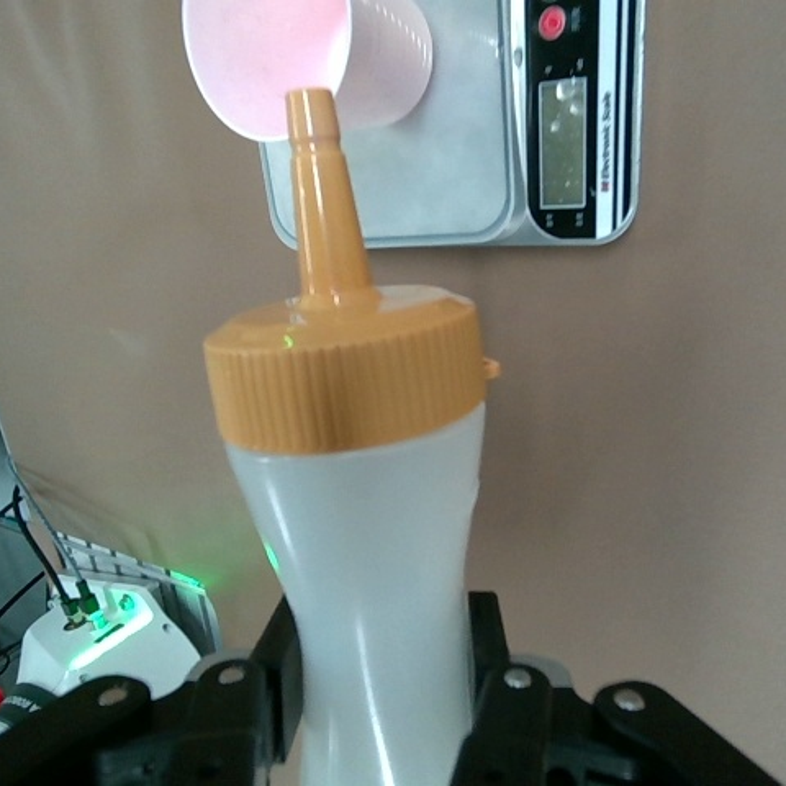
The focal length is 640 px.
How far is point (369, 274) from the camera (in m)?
0.11
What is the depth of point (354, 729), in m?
0.12
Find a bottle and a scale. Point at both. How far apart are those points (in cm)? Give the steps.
Bottle: pixel (351, 385), depth: about 9.0 cm
Scale: pixel (518, 148), depth: about 29.3 cm
Offset in the image plane: about 12.4 cm
Depth offset = 29.3 - 9.0 = 20.3 cm
Distance = sqrt(offset in the image plane^2 + depth offset^2) = sqrt(12.4^2 + 20.3^2) = 23.8 cm
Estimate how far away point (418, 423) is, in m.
0.09
